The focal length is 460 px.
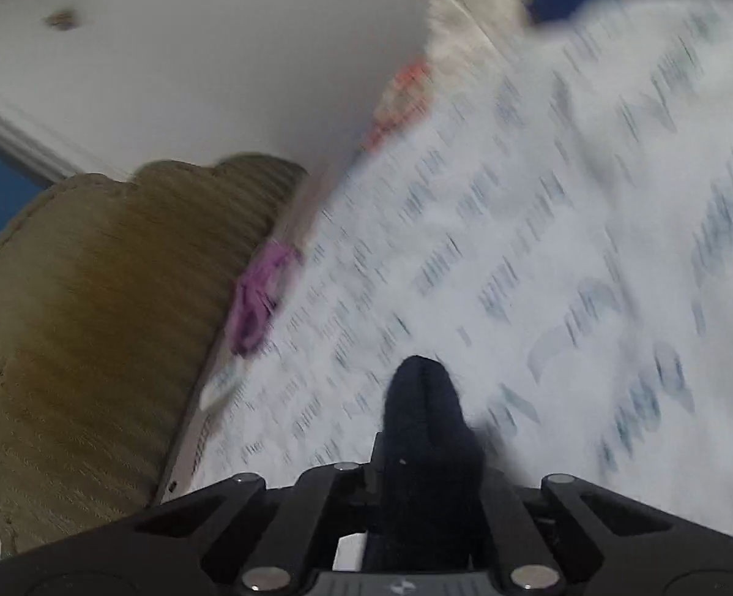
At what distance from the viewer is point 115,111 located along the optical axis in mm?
1604

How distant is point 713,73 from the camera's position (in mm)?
145

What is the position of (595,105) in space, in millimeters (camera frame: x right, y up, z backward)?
(116, 103, -201)

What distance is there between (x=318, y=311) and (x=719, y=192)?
38.4 cm

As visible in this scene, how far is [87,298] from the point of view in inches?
45.97

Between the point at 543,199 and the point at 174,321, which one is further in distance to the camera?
the point at 174,321

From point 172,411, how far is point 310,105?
1348mm

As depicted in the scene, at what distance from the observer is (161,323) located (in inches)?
50.63

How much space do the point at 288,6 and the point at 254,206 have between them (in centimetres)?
84.0

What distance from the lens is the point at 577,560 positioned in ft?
0.19

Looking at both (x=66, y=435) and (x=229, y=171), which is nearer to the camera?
(x=66, y=435)

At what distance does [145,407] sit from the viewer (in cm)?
112.6

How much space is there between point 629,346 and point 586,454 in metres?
0.04

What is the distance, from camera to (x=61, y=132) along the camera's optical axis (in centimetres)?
139.6

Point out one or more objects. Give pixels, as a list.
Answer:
- navy sleeve cuff (425, 411)

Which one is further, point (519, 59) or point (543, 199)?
point (519, 59)

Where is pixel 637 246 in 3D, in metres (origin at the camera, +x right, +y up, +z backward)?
(0.104, 0.022, -0.154)

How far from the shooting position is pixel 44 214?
118.8 centimetres
